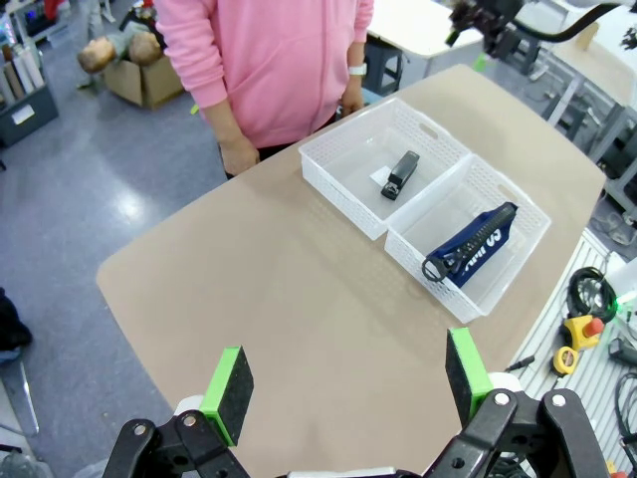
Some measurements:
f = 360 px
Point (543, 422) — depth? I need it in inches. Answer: About 3.1 inches
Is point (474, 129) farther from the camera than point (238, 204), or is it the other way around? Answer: Point (474, 129)
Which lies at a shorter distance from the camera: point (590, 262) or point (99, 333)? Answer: Point (590, 262)
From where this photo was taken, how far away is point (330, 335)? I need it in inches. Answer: About 21.4 inches
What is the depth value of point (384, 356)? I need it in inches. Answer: About 20.9 inches
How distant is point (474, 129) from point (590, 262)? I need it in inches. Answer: About 20.2 inches
